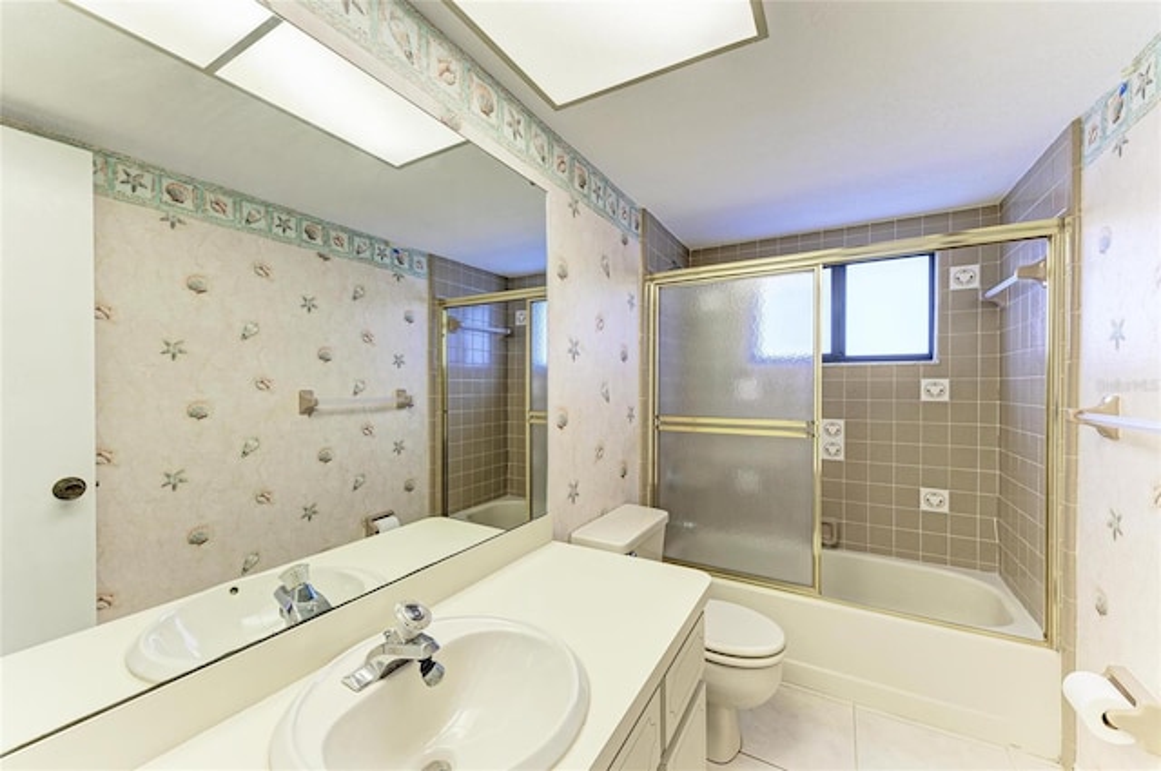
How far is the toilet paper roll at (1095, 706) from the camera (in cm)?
104.2
